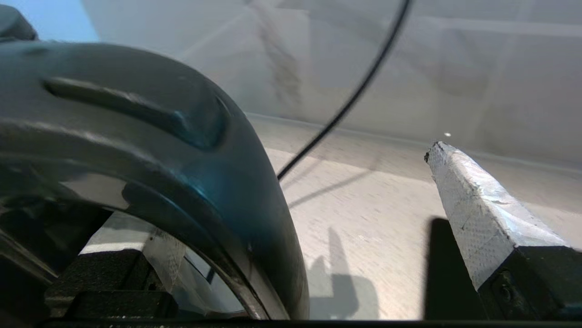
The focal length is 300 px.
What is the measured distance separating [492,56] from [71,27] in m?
0.500

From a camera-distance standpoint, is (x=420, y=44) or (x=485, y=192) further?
(x=420, y=44)

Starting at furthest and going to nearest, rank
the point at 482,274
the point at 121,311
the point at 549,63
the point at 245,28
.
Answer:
the point at 245,28
the point at 549,63
the point at 482,274
the point at 121,311

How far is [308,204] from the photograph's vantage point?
34.0cm

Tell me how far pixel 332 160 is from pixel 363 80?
10.8cm

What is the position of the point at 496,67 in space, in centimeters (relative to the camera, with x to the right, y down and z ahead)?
(19.3, -9.5, 27.4)

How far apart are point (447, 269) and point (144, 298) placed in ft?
0.928

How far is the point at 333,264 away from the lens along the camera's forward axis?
0.286 meters

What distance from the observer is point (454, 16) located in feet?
0.852

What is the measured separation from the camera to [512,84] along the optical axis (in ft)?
0.912

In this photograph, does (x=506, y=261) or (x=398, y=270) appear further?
(x=398, y=270)

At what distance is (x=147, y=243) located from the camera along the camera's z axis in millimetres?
75

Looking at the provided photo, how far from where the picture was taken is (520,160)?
1.060ft

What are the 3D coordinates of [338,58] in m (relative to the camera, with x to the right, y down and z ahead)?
(0.052, -0.121, 0.325)

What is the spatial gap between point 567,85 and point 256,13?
31.2cm

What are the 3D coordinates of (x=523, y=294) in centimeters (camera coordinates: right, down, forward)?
(5.5, 3.0, 6.8)

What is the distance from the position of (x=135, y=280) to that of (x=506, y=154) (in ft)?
1.250

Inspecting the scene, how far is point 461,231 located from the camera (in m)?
0.097

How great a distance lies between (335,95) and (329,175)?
0.098m

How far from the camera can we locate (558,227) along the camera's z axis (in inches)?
11.86

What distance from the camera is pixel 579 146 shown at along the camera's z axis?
0.960ft

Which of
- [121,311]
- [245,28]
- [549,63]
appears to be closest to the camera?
[121,311]

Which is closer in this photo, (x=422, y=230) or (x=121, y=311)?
(x=121, y=311)
